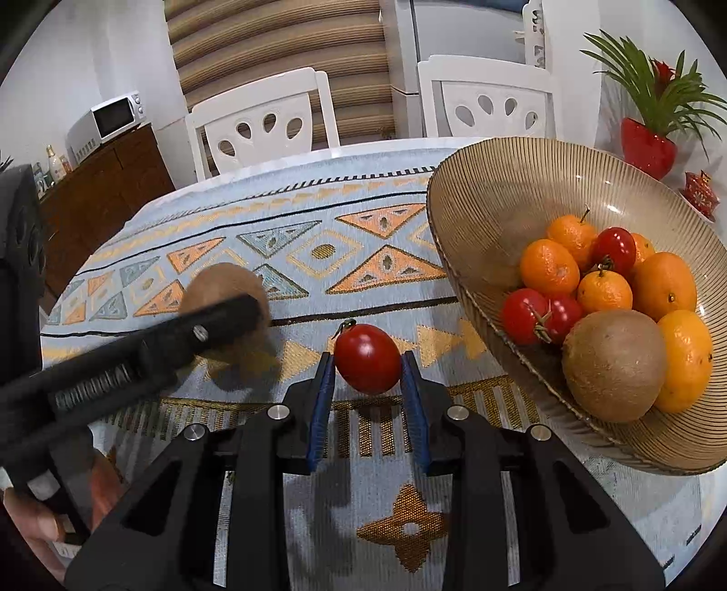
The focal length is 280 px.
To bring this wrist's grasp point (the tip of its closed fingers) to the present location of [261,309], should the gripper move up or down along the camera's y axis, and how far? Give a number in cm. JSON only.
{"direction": "up", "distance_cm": 2.7}

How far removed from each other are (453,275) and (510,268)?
0.116m

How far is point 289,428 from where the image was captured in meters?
0.073

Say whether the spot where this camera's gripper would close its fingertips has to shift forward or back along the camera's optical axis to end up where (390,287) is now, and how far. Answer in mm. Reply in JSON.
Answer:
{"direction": "forward", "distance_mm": 59}

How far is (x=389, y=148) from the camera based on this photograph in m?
0.419

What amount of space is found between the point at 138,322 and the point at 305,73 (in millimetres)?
597

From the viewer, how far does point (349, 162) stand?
14.81 inches

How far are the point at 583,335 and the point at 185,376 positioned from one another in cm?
23.1

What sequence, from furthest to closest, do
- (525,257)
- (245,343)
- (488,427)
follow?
(525,257) > (245,343) > (488,427)

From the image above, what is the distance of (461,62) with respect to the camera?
1.396 ft

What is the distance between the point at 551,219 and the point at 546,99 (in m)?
0.554

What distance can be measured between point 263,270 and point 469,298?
17.8 centimetres

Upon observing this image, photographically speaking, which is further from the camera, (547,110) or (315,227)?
(547,110)

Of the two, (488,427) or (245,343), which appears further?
(245,343)

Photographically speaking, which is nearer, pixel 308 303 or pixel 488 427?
pixel 488 427

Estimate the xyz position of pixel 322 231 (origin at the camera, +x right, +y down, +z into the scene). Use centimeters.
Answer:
(-3.6, -5.3, 24.2)

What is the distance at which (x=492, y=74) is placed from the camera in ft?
1.428

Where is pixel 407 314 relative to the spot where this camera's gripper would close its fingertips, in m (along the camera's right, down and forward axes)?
(0.026, -0.022, 0.042)

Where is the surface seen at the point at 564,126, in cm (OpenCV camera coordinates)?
(51.6, -42.6, 48.9)

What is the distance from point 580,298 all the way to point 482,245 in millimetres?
79

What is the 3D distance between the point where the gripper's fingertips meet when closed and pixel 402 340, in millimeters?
38

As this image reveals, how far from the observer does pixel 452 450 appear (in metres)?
0.063

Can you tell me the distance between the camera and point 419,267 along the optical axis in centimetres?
19.7

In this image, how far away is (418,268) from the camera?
0.196m

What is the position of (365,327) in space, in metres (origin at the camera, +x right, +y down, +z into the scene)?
(0.001, 0.015, 0.115)

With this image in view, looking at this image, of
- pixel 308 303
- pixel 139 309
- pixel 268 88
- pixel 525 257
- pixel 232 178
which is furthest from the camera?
pixel 268 88

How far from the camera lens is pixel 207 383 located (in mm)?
152
